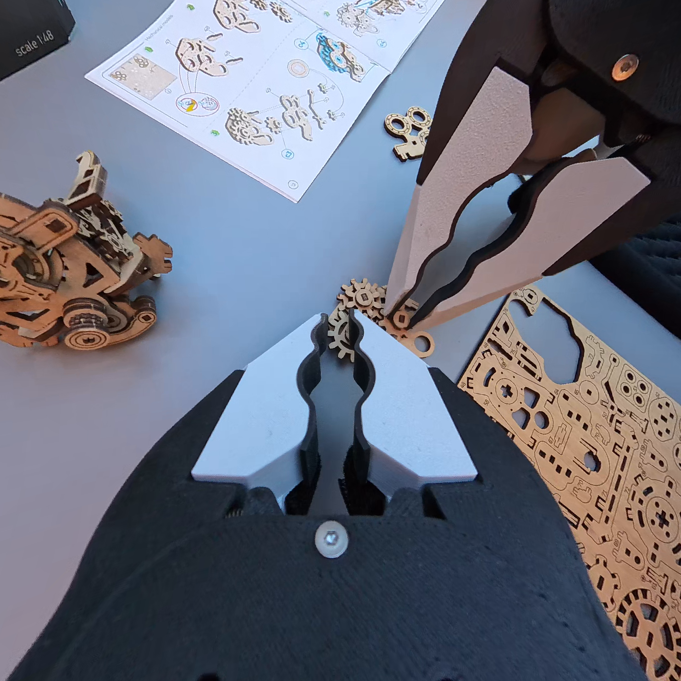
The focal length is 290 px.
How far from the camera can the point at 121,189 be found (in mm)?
154

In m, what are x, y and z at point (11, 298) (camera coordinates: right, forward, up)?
(-0.114, 0.099, 0.014)

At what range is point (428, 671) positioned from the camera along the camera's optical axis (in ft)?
0.12

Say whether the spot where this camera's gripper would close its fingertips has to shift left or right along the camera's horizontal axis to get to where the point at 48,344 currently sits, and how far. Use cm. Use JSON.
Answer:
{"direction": "left", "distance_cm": 12.7}

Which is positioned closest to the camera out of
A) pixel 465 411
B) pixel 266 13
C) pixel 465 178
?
pixel 465 411

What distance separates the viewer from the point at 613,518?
0.541ft

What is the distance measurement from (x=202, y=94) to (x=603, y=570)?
36.4cm

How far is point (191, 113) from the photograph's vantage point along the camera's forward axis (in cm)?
17.6

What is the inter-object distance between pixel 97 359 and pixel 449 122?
0.584 ft

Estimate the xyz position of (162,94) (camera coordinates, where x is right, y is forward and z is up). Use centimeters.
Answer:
(-10.9, 17.5, 15.1)

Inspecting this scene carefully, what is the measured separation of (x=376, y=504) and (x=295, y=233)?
0.15 metres

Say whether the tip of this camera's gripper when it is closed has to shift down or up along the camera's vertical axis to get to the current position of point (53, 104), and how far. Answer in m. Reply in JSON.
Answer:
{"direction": "up", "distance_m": 0.116}

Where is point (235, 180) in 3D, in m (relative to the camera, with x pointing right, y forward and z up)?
(-0.063, 0.171, 0.096)

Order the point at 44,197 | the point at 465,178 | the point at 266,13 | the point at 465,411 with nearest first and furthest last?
the point at 465,411 < the point at 465,178 < the point at 44,197 < the point at 266,13

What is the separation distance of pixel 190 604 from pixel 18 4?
27.2 centimetres

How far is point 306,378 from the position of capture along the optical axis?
0.10m

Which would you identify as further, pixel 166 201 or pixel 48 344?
pixel 166 201

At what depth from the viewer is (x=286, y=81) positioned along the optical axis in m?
0.20

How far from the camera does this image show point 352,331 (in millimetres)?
124

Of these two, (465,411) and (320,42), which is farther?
(320,42)

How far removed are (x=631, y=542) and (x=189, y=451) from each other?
0.24 meters

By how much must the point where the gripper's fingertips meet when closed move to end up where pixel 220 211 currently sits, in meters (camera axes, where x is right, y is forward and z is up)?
(-0.068, 0.011, 0.060)

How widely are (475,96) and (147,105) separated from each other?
0.19m

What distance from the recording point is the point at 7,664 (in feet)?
0.33

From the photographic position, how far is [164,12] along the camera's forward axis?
19.1 centimetres

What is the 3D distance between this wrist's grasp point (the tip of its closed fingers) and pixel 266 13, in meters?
0.24

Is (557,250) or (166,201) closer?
(557,250)
